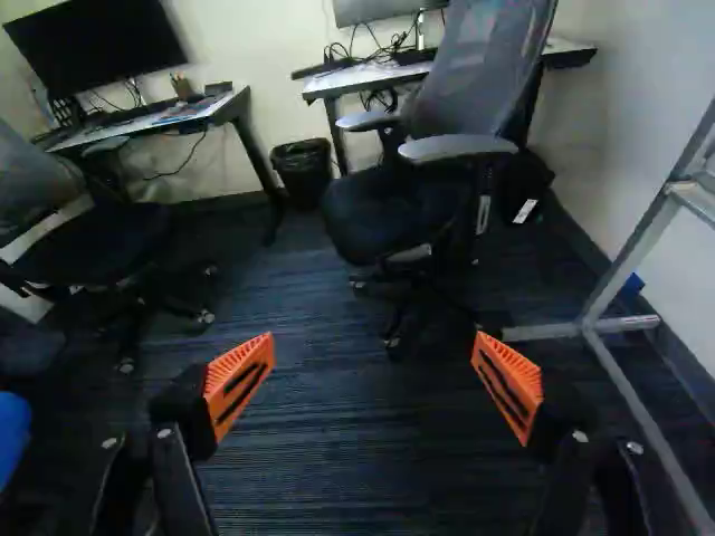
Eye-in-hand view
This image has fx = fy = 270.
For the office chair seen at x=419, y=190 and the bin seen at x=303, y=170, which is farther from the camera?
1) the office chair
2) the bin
2)
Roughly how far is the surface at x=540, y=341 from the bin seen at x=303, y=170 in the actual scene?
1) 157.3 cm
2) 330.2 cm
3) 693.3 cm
1)
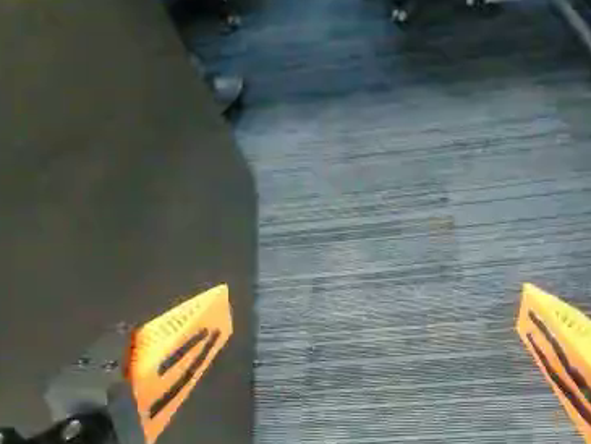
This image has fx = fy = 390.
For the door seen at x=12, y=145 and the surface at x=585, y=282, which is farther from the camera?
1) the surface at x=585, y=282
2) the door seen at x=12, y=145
1)
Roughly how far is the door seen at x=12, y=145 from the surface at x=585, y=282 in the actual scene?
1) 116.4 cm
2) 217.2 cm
1)
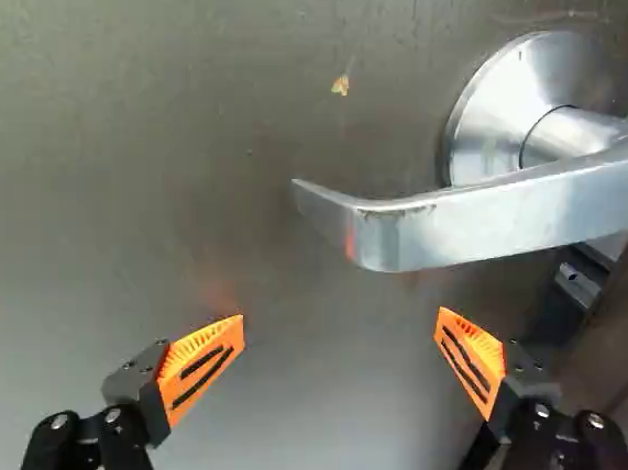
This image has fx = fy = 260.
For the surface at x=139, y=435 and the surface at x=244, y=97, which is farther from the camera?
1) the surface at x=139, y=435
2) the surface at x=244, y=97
2)
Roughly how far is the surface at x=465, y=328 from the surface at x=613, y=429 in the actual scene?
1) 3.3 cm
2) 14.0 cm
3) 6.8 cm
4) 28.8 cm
3)
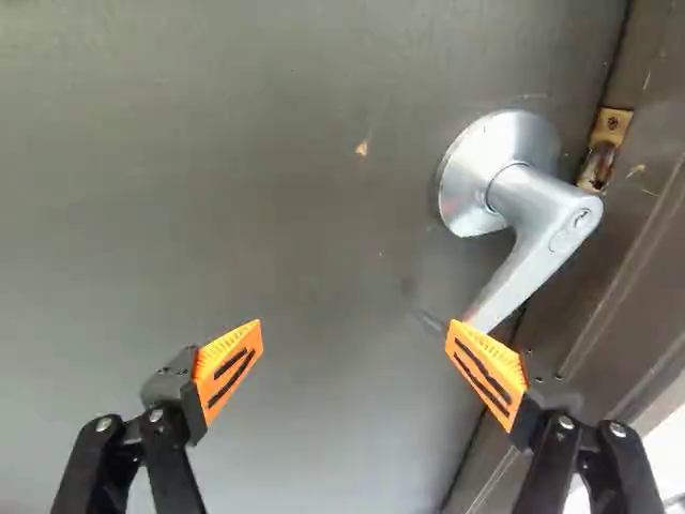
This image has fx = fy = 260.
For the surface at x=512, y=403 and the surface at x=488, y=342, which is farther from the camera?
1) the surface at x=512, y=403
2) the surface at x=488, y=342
2)
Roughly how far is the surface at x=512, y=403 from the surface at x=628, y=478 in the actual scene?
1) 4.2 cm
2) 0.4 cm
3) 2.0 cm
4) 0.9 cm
1)
